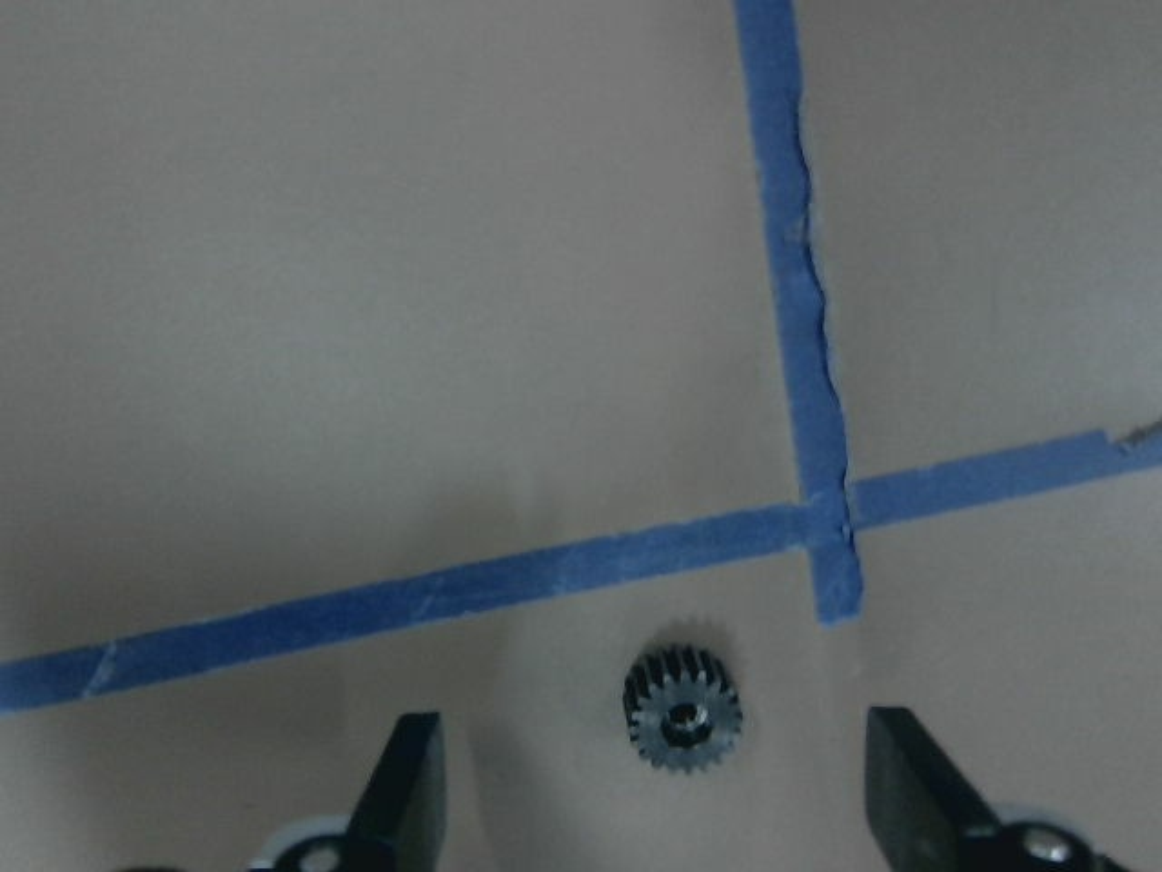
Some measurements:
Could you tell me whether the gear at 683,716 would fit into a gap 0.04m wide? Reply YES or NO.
YES
